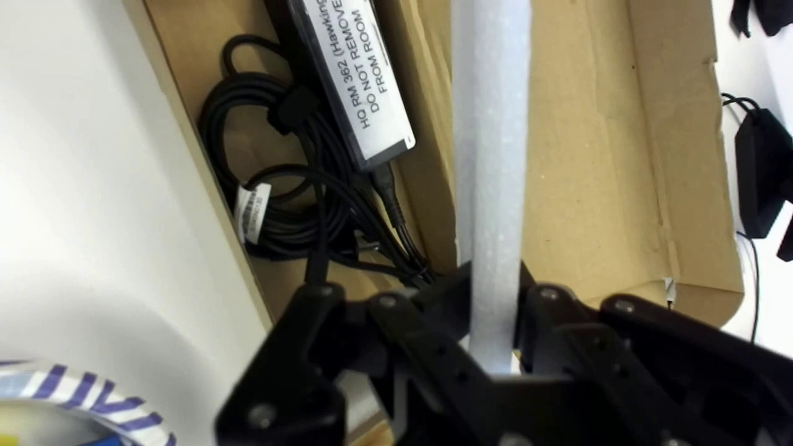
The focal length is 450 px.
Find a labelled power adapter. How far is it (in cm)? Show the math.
Position in the image: (365, 80)
Edges: (323, 86), (390, 63)
Size in pixels = √((390 − 323)² + (86 − 63)²) = 71 px
True size ≈ 3.8 cm
Distance = focal length × true size ÷ size in pixels = 450 × 3.8 ÷ 71 = 24.1 cm
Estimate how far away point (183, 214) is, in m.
0.23
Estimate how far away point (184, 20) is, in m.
0.23
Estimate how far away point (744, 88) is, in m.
0.62
